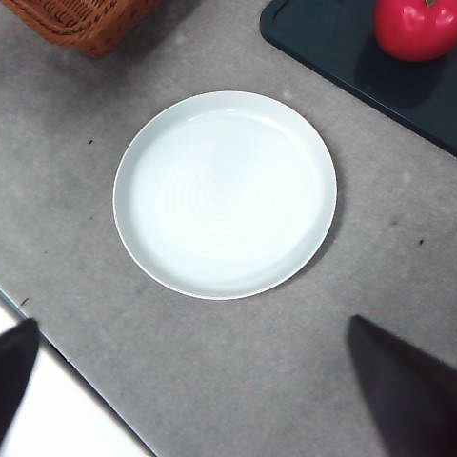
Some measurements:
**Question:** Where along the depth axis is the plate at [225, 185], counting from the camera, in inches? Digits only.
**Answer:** 14.6

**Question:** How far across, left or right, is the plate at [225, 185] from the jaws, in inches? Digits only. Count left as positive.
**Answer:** -1.1

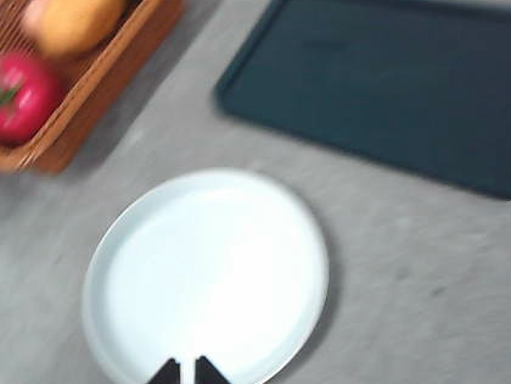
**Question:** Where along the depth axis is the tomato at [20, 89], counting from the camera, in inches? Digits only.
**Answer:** 19.8

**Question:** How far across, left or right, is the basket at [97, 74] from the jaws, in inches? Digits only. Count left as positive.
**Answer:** +2.9

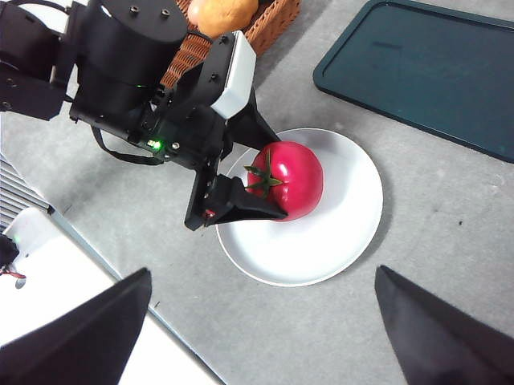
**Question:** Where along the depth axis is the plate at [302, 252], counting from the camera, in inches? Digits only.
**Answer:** 14.9

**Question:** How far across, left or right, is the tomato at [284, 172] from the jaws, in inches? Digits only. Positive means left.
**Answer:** -0.7

